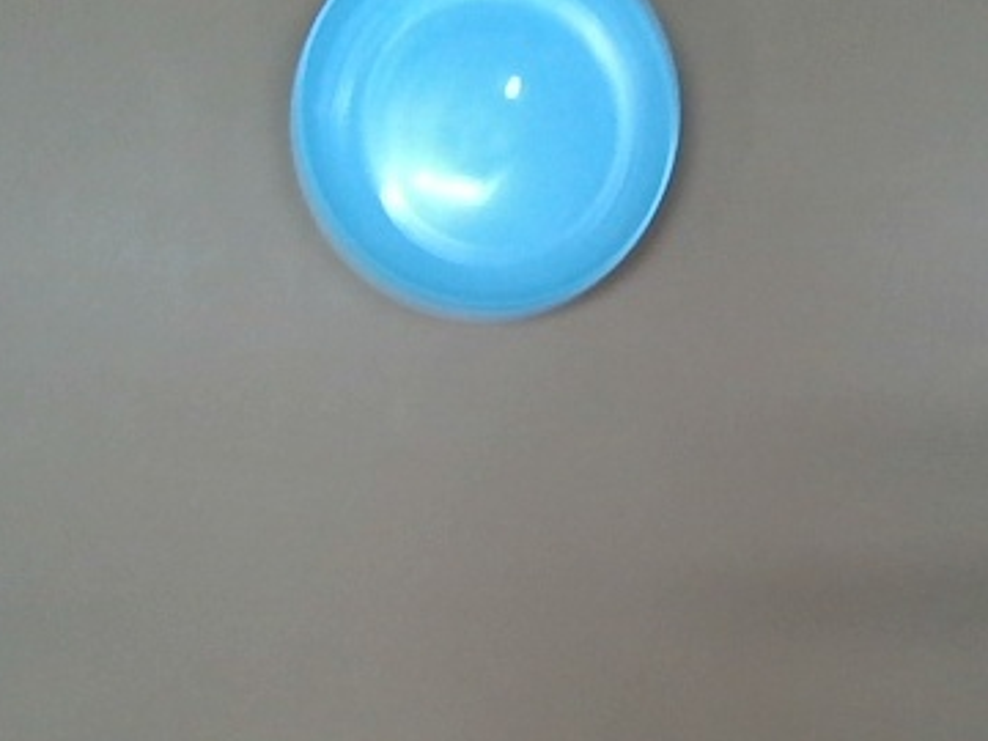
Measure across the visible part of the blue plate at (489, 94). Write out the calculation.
True span ~ 20.0 cm
Opposite edges: (292, 115), (679, 115)
Span in the image = 679 - 292 = 387 px
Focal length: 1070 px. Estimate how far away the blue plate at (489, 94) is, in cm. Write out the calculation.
Depth = focal length * true span / span in the image = 1070 * 20.0 / 387 = 55.3 cm
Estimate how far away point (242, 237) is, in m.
0.580
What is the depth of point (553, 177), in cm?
57.0
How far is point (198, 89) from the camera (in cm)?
56.7
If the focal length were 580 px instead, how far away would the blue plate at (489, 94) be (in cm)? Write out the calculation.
Depth = focal length * true span / span in the image = 580 * 20.0 / 387 = 30.0 cm
